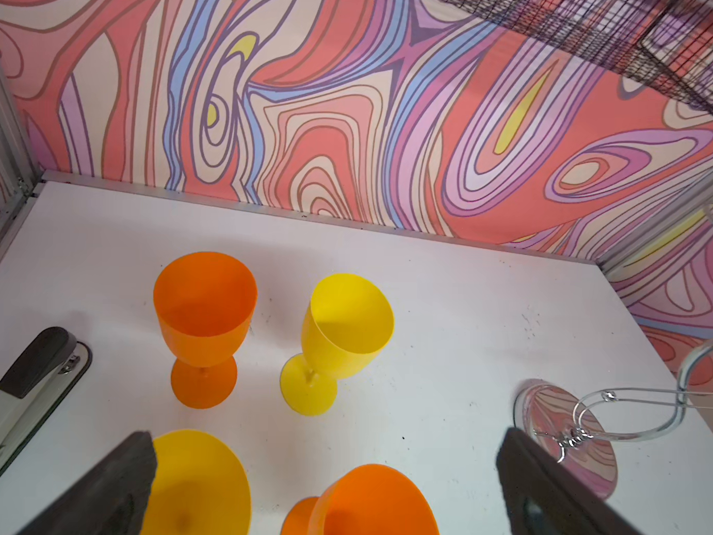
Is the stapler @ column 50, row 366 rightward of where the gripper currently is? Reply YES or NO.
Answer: NO
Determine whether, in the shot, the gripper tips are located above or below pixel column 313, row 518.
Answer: The gripper tips appear above pixel column 313, row 518 in the shot.
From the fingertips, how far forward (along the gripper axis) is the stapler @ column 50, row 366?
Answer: Close to 19.4cm.
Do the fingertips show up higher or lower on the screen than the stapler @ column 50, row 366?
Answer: The fingertips are lower in the 2D image.
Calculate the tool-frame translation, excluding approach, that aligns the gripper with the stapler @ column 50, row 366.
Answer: It's 25.6cm left and 14.8cm down in the gripper's frame.
